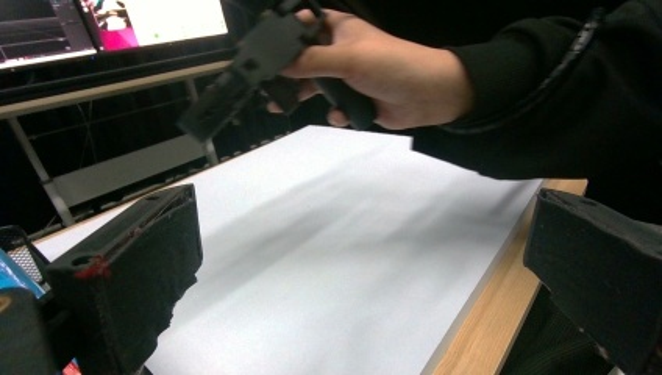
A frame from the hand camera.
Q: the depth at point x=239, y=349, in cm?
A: 25.9 centimetres
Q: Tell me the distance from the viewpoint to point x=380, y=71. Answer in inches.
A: 9.5 inches
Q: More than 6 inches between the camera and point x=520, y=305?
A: yep
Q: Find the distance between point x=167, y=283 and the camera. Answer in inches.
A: 3.0 inches
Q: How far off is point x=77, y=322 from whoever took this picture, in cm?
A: 5.8 centimetres
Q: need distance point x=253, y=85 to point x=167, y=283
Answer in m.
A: 0.175 metres
